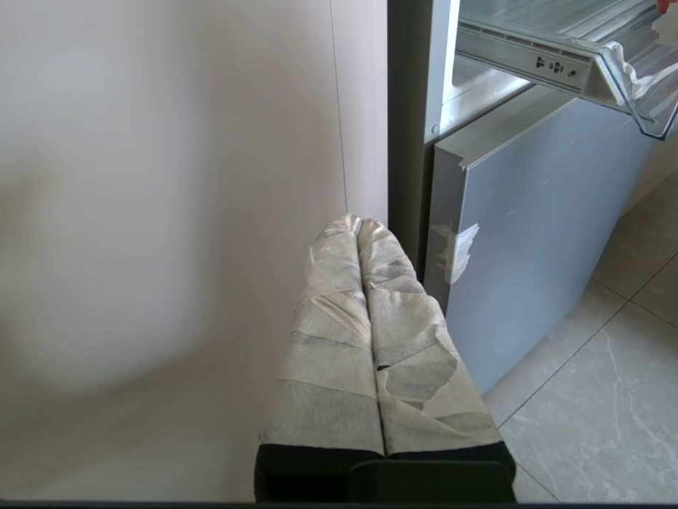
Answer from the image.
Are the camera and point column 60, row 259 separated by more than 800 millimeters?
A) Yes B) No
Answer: B) No
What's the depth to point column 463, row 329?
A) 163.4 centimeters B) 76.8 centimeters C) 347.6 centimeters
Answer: B) 76.8 centimeters
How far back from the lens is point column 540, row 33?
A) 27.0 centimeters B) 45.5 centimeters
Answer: B) 45.5 centimeters
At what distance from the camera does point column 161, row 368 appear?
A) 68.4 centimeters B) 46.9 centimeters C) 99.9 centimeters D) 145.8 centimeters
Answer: B) 46.9 centimeters
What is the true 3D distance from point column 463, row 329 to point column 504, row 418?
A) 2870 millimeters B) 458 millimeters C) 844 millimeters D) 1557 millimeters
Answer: B) 458 millimeters
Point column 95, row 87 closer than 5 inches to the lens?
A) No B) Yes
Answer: A) No
